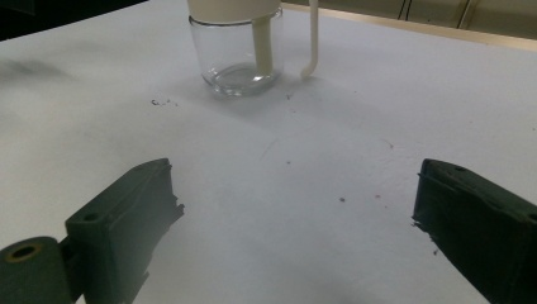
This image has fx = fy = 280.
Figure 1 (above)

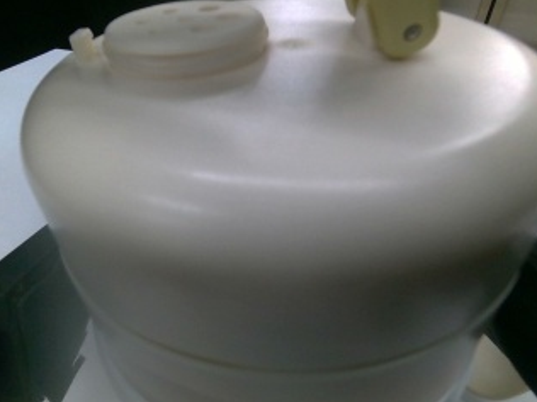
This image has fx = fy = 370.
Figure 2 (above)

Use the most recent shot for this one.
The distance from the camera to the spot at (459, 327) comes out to 6.4 cm.
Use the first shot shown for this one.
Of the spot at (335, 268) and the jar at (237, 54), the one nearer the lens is the spot at (335, 268).
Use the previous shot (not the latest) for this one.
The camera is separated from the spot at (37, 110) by 26.9 cm.
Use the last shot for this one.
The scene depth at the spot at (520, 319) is 7.5 cm.
